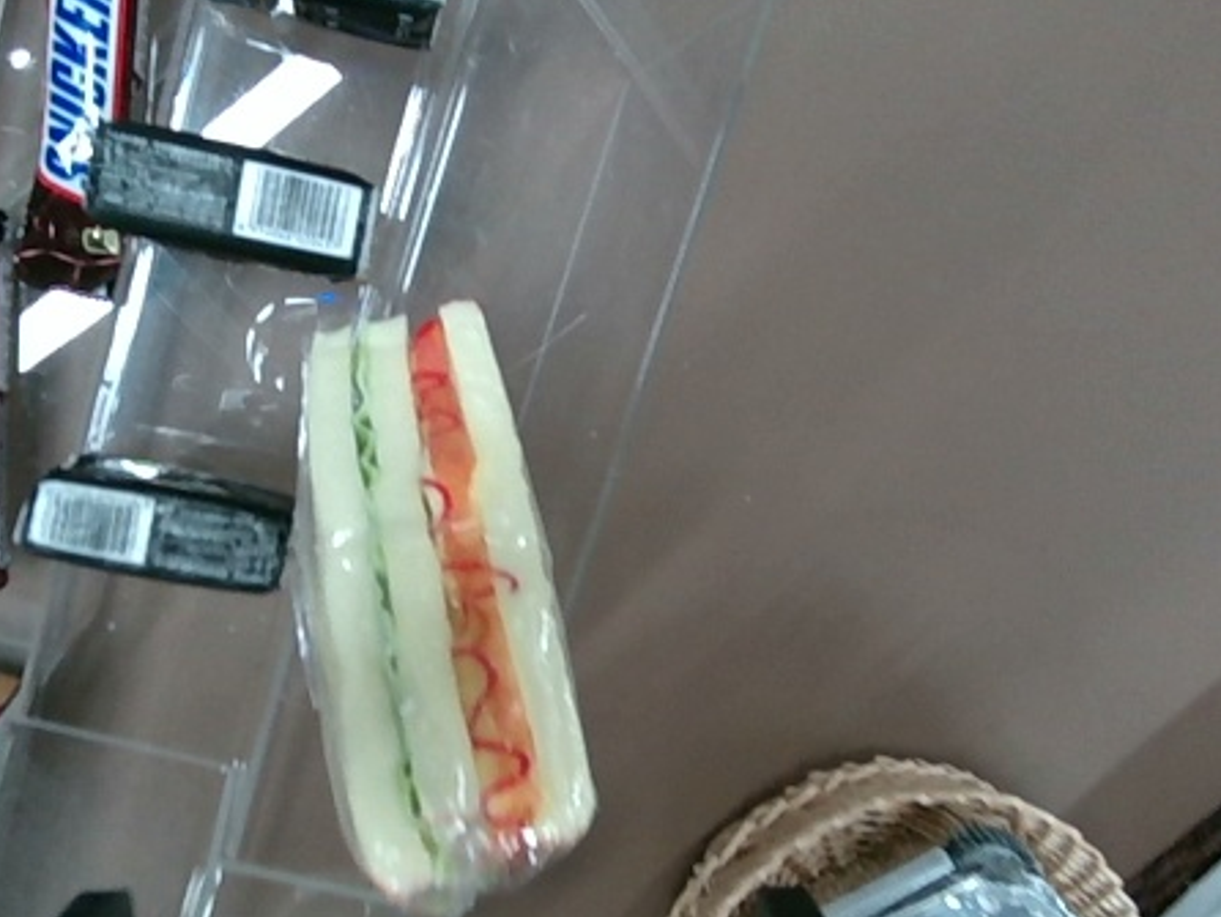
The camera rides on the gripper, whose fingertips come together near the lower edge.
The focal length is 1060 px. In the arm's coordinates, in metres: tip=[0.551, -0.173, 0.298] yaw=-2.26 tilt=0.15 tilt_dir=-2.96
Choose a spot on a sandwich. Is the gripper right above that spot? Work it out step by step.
Sandwich: pixel (442, 603)
Going straight down, the gripper lands at: (439, 718)
Gap right in the image ≈ 0.002 m
Gap up in the image ≈ 0.020 m
Image right, in the arm's axes = (cos(yaw), sin(yaw)) = (cos(-2.26), sin(-2.26)) = (-0.636, -0.772)
Image up, in the arm's axes = (-sin(yaw), cos(yaw)) = (0.772, -0.636)
Move = gap right × image right + gap up × image up = 0.002 × (-0.636, -0.772) + 0.020 × (0.772, -0.636) = (0.014, -0.014) m
Goal = tip + move = (0.551, -0.173) + (0.014, -0.014) = (0.565, -0.187) m
Length of the move = √(0.014² + (-0.014)²) = 0.01980 m
Lined up (within 0.02 m)? 0.01980 < 0.02, so yes
